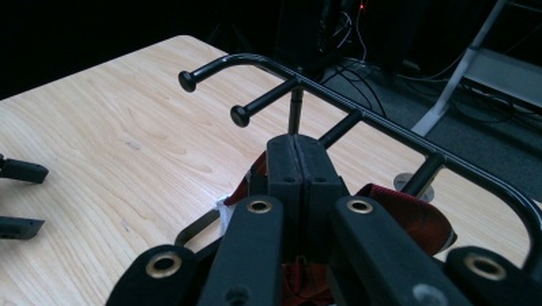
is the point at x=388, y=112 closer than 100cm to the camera no
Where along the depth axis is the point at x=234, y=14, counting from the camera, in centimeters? 145
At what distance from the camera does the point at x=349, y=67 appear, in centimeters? 188
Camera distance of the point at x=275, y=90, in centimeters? 17
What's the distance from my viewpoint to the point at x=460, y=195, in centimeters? 37
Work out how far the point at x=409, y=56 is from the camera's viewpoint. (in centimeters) 190
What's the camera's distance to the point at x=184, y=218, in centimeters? 32
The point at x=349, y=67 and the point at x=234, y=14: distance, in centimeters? 81
